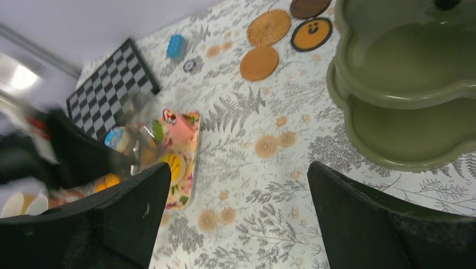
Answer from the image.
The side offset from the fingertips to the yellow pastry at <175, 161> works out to 0.129 m left.
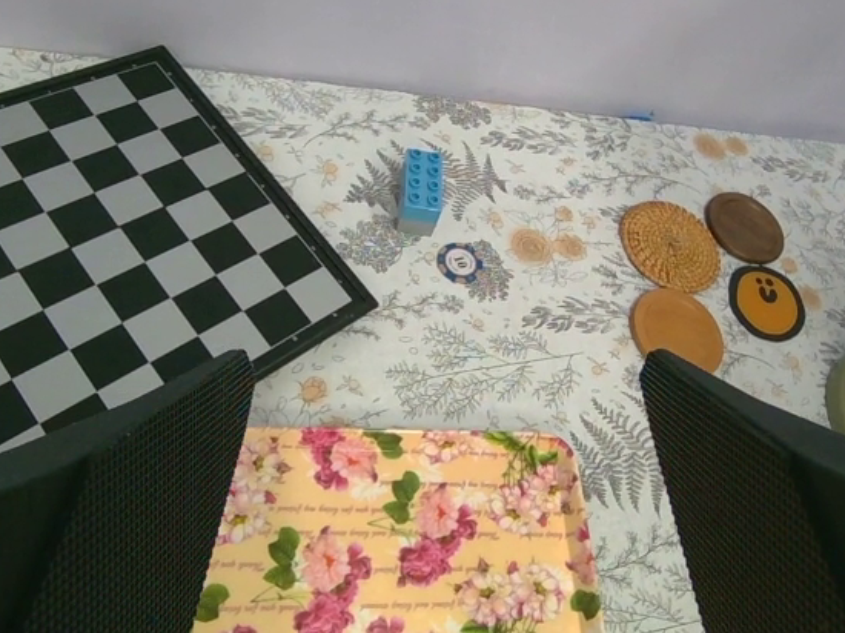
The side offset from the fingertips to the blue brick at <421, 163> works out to 0.031 m left.
